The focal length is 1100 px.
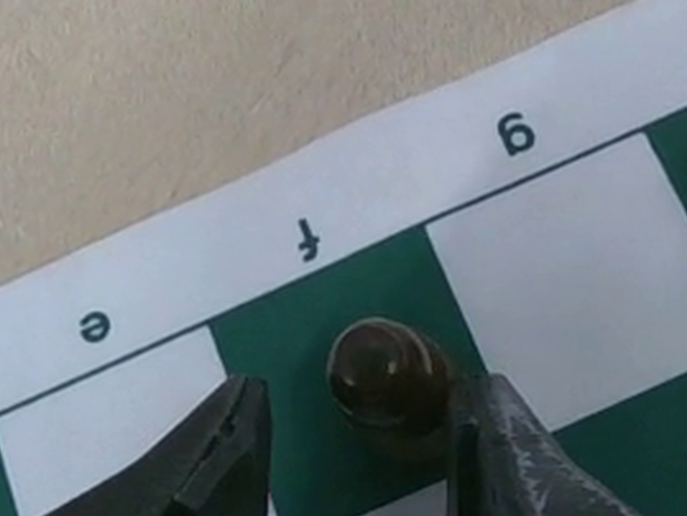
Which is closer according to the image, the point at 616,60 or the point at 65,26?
the point at 616,60

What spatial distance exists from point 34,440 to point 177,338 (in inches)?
1.06

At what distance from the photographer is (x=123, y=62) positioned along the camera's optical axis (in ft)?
0.62

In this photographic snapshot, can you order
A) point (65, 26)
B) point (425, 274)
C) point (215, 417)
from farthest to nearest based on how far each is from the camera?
point (65, 26), point (425, 274), point (215, 417)

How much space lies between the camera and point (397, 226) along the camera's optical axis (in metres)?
0.17

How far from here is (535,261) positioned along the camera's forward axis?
16.6 centimetres

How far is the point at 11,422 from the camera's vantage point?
0.18m

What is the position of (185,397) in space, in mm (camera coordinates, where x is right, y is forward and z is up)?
(-24, 172, -21)

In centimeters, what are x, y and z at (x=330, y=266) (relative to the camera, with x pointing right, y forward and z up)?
(-0.2, 17.3, -0.1)

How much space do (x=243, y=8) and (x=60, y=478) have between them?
8.2cm

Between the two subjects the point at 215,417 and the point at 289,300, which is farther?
the point at 289,300

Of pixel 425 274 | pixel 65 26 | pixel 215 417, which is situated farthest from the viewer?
pixel 65 26

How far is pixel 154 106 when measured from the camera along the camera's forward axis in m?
0.19

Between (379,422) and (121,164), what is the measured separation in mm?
66

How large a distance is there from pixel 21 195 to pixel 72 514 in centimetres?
10.0

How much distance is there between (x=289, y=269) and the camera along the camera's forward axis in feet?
0.57

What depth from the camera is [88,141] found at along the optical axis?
0.617 ft

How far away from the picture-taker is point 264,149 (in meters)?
0.18

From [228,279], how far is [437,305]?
0.110 ft

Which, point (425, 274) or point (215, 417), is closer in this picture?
point (215, 417)

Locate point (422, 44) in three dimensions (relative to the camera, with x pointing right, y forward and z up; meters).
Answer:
(0.013, 0.181, 0.035)

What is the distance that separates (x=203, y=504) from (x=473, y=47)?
10.3cm

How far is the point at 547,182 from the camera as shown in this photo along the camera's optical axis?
169 mm
